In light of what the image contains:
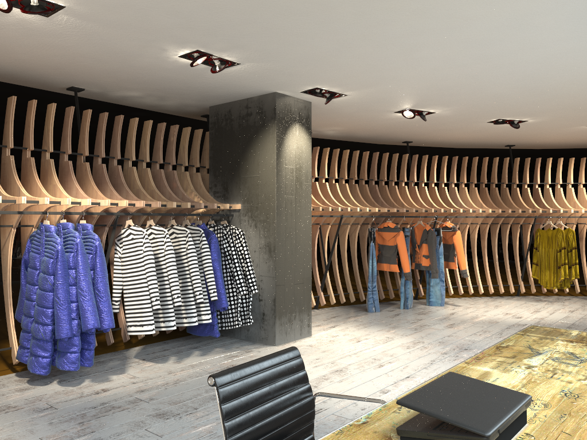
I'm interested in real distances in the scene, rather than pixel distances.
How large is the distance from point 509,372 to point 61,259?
11.4 feet

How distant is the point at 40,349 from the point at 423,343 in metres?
3.83

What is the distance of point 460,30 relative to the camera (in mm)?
3780

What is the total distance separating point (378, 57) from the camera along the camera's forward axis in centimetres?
440

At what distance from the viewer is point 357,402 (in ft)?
12.5

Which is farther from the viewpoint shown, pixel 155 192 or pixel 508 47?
pixel 155 192

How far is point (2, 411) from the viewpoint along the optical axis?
3.63 m

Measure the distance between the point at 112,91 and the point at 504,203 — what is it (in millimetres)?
7017

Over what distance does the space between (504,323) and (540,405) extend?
548 cm

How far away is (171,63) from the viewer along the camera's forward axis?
4.58 metres

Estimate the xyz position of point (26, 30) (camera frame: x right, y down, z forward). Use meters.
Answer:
(-1.98, -1.35, 3.77)

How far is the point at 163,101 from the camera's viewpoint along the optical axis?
19.7 feet

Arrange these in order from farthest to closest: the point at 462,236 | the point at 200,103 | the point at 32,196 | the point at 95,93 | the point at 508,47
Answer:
the point at 462,236
the point at 200,103
the point at 95,93
the point at 32,196
the point at 508,47

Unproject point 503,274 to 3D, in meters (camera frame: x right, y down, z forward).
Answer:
(5.36, 1.62, 13.01)

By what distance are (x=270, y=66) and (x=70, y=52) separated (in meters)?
1.70

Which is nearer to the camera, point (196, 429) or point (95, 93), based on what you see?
point (196, 429)

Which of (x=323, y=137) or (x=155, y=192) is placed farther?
(x=323, y=137)

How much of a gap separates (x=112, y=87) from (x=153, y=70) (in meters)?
0.88

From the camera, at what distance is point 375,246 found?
8049 mm

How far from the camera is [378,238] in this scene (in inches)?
315

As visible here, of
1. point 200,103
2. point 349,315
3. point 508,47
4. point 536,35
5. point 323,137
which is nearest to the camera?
point 536,35

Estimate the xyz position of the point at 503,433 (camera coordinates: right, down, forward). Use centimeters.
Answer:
(56, 60, 136)

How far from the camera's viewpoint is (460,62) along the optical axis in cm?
455
